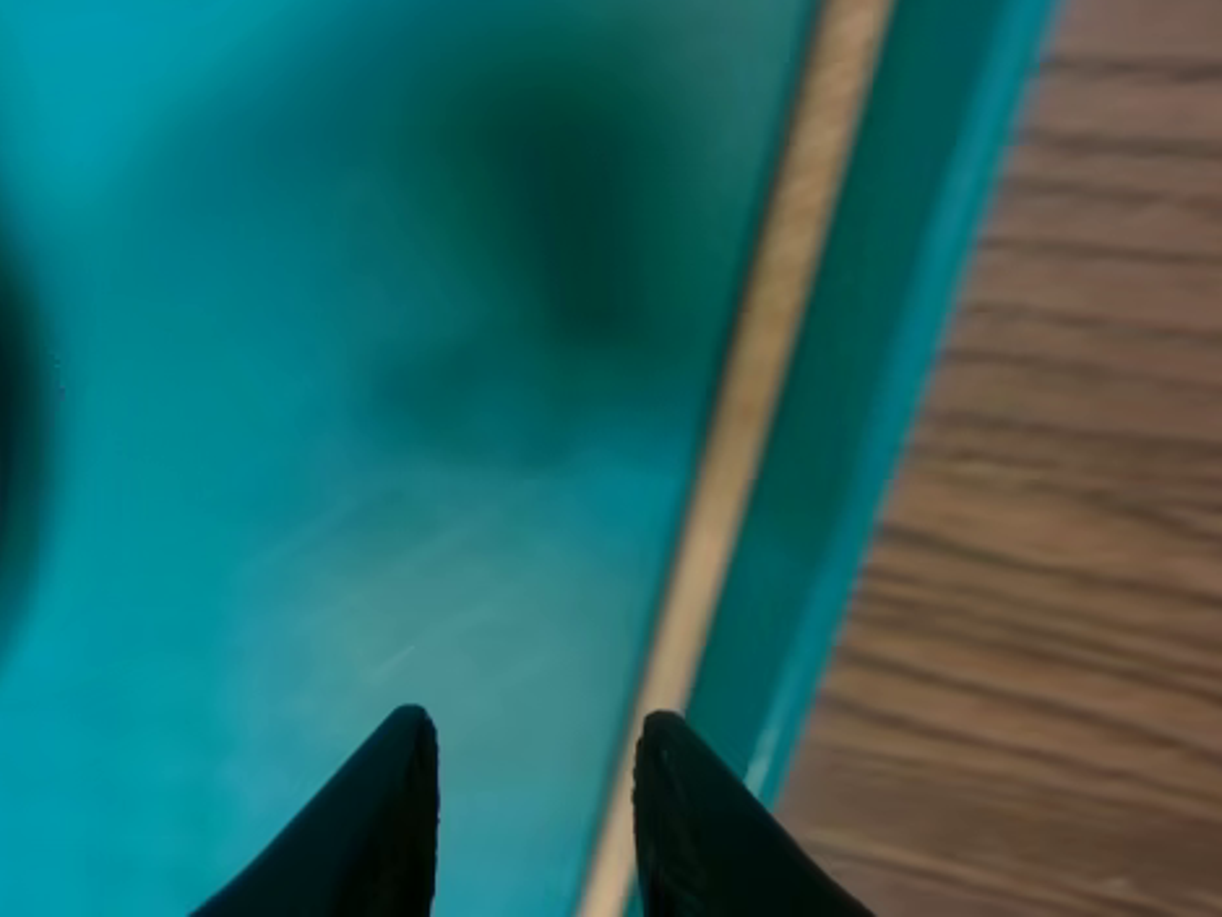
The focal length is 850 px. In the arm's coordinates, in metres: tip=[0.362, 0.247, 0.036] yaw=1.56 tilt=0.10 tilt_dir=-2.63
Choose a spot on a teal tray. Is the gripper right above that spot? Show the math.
Teal tray: pixel (350, 209)
Where the gripper would land: (544, 585)
Error right in the image ≈ -0.027 m
Error up in the image ≈ 0.056 m
Image right, in the arm's axes = (cos(yaw), sin(yaw)) = (cos(1.56), sin(1.56)) = (0.011, 1.000)
Image up, in the arm's axes = (-sin(yaw), cos(yaw)) = (-1.000, 0.011)
Move = error right × image right + error up × image up = -0.027 × (0.011, 1.000) + 0.056 × (-1.000, 0.011) = (-0.056, -0.026) m
Goal = tip + move = (0.362, 0.247) + (-0.056, -0.026) = (0.306, 0.221) m
Length of the move = √((-0.056)² + (-0.026)²) = 0.062 m
Lined up (within 0.02 m)? 0.062 ≥ 0.02, so no
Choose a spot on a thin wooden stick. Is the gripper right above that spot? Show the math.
Thin wooden stick: pixel (848, 58)
Where the gripper would land: (544, 585)
Error right in the image ≈ 0.036 m
Error up in the image ≈ 0.074 m
Image right, in the arm's axes = (cos(yaw), sin(yaw)) = (cos(1.56), sin(1.56)) = (0.011, 1.000)
Image up, in the arm's axes = (-sin(yaw), cos(yaw)) = (-1.000, 0.011)
Move = error right × image right + error up × image up = 0.036 × (0.011, 1.000) + 0.074 × (-1.000, 0.011) = (-0.074, 0.037) m
Goal = tip + move = (0.362, 0.247) + (-0.074, 0.037) = (0.288, 0.284) m
Length of the move = √((-0.074)² + 0.037²) = 0.083 m
Lined up (within 0.02 m)? 0.083 ≥ 0.02, so no
